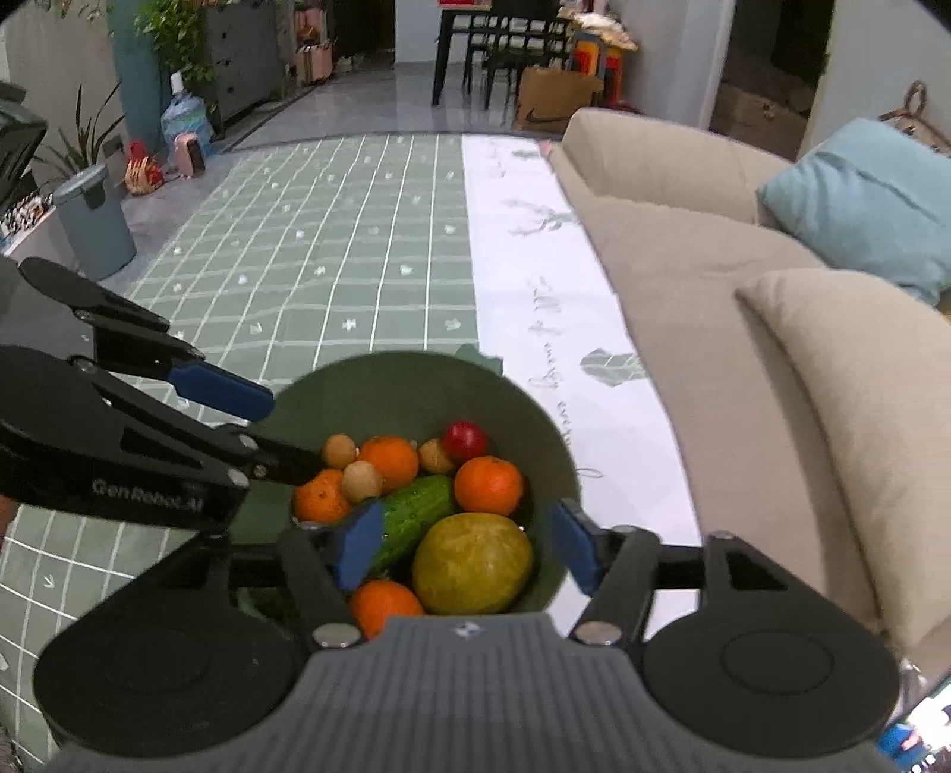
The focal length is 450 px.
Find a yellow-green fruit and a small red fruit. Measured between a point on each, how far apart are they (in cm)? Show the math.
Yellow-green fruit: at (474, 559), depth ≈ 21.6 cm
Small red fruit: at (463, 441), depth ≈ 28.4 cm
Gap in the image plane ≈ 5.5 cm
Depth gap = 28.4 - 21.6 = 6.8 cm
Total distance = sqrt(gap in the image plane^2 + depth gap^2) = sqrt(5.5^2 + 6.8^2) = 8.7 cm
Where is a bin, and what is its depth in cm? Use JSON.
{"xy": [107, 256], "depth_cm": 113.4}
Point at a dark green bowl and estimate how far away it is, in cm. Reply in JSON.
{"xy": [411, 395], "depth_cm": 29.2}
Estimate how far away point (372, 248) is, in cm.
50.0
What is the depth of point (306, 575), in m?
0.07
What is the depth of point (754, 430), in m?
0.34
